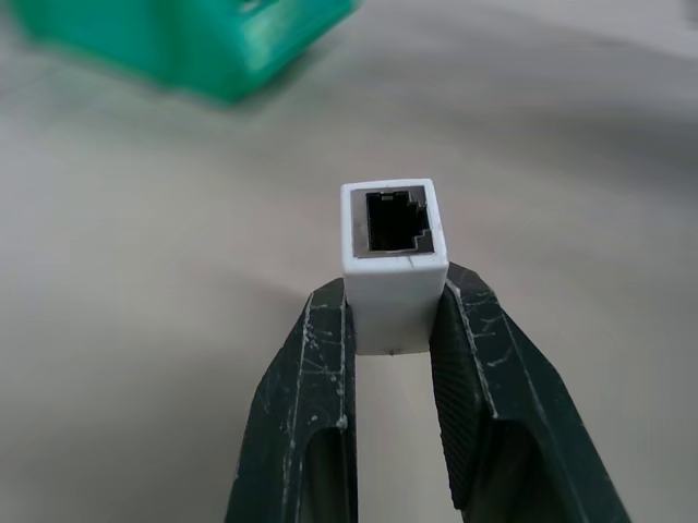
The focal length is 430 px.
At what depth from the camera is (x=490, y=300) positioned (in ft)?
0.24

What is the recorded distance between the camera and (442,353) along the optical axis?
3.06 inches

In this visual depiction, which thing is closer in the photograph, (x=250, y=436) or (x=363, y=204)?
(x=250, y=436)

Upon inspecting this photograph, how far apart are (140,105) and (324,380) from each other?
0.680 ft

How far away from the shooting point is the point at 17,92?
8.45 inches

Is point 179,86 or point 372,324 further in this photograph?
point 179,86

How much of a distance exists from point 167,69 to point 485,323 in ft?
0.72

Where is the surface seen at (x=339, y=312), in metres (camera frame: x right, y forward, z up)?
(-0.002, 0.075, -0.008)

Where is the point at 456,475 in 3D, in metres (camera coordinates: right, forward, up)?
(0.017, 0.067, -0.033)

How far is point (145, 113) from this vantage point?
21.0cm

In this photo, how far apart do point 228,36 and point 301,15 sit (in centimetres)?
5.4

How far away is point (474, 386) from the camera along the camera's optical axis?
6.1cm

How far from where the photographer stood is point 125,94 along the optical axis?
0.22 metres

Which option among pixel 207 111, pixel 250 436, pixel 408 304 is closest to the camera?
pixel 250 436

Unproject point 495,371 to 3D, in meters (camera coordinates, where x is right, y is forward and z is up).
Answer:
(0.021, 0.061, -0.015)

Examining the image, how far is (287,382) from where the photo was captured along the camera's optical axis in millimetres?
62

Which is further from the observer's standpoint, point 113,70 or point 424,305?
point 113,70

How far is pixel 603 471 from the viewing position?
0.176 feet

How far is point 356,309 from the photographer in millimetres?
82

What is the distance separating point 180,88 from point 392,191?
18.9cm

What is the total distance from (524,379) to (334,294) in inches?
1.41

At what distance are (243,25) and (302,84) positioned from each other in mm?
56

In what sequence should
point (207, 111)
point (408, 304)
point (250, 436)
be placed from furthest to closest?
point (207, 111) → point (408, 304) → point (250, 436)
